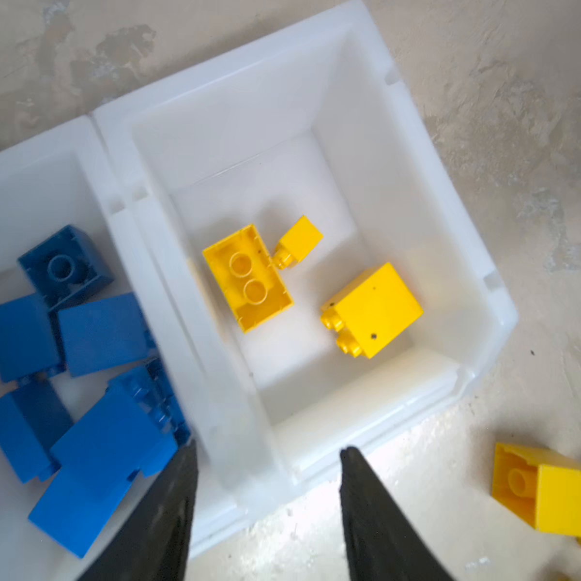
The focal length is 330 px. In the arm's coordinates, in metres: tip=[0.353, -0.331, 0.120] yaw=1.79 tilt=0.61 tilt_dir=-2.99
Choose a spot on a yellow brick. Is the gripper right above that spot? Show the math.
Yellow brick: pixel (546, 487)
Spot straight below the gripper: (263, 441)
Error right in the image ≈ 0.153 m
Error up in the image ≈ -0.041 m
Image right, in the arm's axes = (cos(yaw), sin(yaw)) = (cos(1.79), sin(1.79)) = (-0.217, 0.976)
Image up, in the arm's axes = (-sin(yaw), cos(yaw)) = (-0.976, -0.217)
Move = error right · image right + error up · image up = 0.153 · (-0.217, 0.976) + (-0.041) · (-0.976, -0.217) = (0.007, 0.158) m
New position = tip + move = (0.353, -0.331) + (0.007, 0.158) = (0.360, -0.173) m
Length of the move = √(0.007² + 0.158²) = 0.158 m
Lined up (within 0.02 m)? 0.158 ≥ 0.02, so no
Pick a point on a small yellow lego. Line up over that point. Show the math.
Small yellow lego: pixel (375, 307)
Spot straight below the gripper: (263, 441)
Error right in the image ≈ 0.061 m
Error up in the image ≈ 0.048 m
Image right, in the arm's axes = (cos(yaw), sin(yaw)) = (cos(1.79), sin(1.79)) = (-0.217, 0.976)
Image up, in the arm's axes = (-sin(yaw), cos(yaw)) = (-0.976, -0.217)
Move = error right · image right + error up · image up = 0.061 · (-0.217, 0.976) + 0.048 · (-0.976, -0.217) = (-0.060, 0.049) m
New position = tip + move = (0.353, -0.331) + (-0.060, 0.049) = (0.293, -0.282) m
Length of the move = √((-0.060)² + 0.049²) = 0.077 m
Lined up before the move (within 0.02 m)? 0.077 ≥ 0.02, so no
